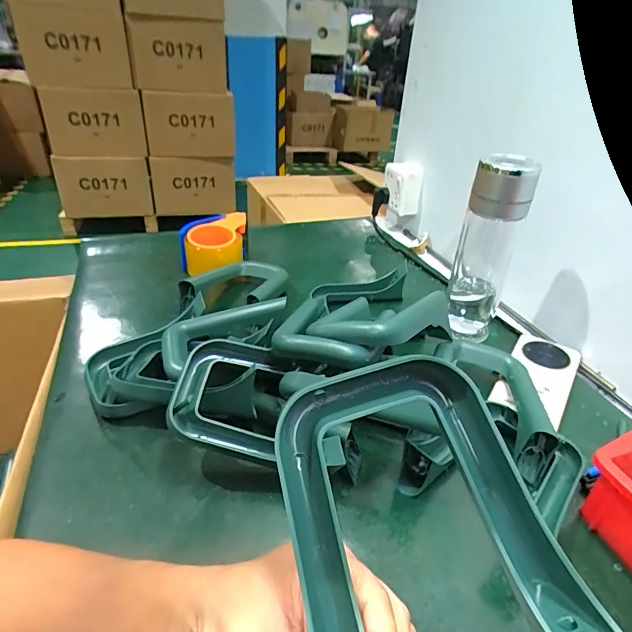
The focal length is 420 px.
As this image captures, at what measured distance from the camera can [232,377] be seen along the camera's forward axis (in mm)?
430

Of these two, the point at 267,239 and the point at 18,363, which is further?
the point at 267,239

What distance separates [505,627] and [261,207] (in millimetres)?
1075

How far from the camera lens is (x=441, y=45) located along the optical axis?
0.819 meters

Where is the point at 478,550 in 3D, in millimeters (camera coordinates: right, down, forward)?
(134, 193, 348)

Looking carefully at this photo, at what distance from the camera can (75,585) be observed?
246 mm

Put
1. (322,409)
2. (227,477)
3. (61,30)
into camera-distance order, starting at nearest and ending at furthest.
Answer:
(322,409) < (227,477) < (61,30)

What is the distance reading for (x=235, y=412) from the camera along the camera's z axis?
1.380ft

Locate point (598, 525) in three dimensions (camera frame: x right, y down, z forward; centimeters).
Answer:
(23.6, 17.5, 35.3)

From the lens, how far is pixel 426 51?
2.687ft

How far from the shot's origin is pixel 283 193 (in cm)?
113.6

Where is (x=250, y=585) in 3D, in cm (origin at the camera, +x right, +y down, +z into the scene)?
(-3.4, 13.9, 21.8)

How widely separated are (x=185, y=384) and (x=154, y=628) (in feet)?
0.716

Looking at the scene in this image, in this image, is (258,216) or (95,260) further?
(258,216)

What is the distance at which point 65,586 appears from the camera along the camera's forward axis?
9.64 inches

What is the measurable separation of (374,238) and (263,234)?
0.232 meters

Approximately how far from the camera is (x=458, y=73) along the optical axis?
89.5 cm

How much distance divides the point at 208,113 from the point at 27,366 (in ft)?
6.776

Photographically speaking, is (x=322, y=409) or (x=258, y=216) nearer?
(x=322, y=409)

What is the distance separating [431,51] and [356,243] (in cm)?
39.4

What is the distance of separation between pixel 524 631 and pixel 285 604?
0.665ft

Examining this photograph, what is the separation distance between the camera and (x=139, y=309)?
2.130 ft

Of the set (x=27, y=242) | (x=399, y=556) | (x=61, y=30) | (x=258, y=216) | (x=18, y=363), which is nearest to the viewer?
(x=399, y=556)
